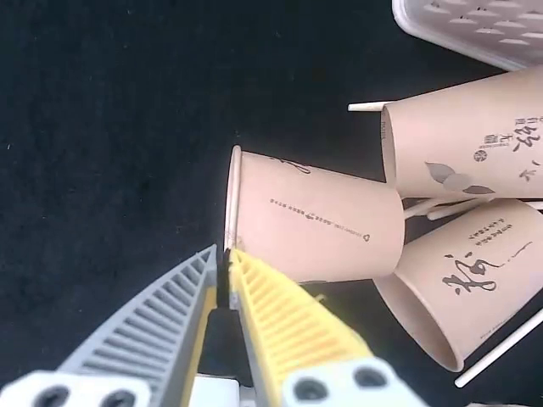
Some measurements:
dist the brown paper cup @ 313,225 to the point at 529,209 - 139 mm
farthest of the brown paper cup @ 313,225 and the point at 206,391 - The point at 206,391
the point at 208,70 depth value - 219 mm
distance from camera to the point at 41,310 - 239 mm
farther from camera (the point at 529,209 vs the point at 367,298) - The point at 367,298
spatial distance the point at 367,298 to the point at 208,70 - 174 mm
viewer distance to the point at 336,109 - 230 mm
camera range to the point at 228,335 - 250 mm
